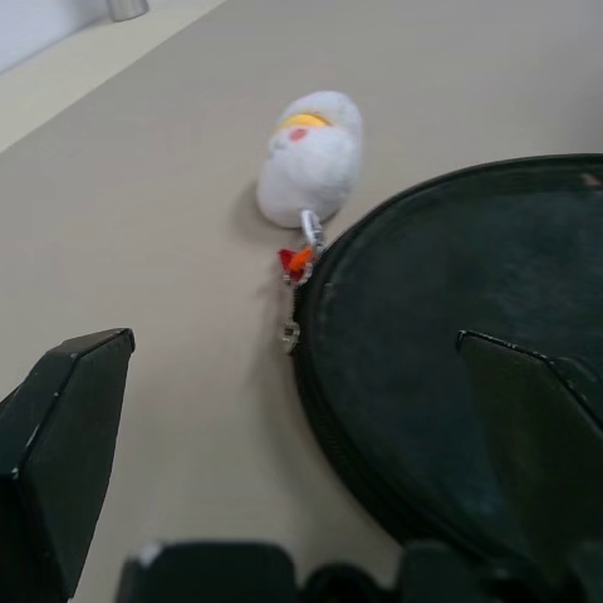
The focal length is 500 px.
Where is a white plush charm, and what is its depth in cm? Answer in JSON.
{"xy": [310, 172], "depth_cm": 22.2}
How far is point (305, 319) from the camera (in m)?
0.176
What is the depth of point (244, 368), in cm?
18.5
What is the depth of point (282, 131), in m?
0.234
